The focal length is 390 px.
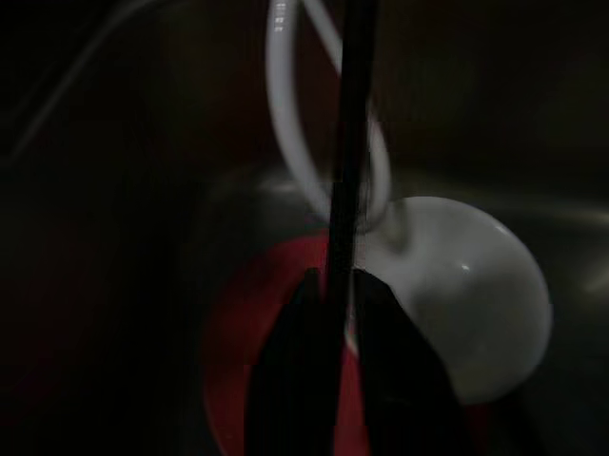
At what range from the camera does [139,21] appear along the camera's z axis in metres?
0.220

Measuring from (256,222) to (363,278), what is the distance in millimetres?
229

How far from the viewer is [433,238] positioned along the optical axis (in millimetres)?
272

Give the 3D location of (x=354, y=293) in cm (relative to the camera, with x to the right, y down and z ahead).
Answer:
(1.3, 2.0, 9.6)

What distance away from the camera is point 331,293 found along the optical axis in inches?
3.77

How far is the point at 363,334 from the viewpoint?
0.081m

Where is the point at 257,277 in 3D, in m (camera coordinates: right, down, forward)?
(-0.035, 0.047, 0.285)

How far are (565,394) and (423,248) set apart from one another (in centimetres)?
13.1

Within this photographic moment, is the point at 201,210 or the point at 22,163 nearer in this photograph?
the point at 22,163

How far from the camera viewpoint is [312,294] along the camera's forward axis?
92 millimetres

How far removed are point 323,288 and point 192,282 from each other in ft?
0.689

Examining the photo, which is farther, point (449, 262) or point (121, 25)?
point (449, 262)

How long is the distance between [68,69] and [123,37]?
41 millimetres

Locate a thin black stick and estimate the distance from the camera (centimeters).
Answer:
[350,143], 8.3 centimeters

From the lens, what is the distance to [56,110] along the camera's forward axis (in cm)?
17.9

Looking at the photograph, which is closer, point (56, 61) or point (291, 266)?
point (56, 61)

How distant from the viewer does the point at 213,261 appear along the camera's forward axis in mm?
298

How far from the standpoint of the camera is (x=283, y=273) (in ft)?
0.941
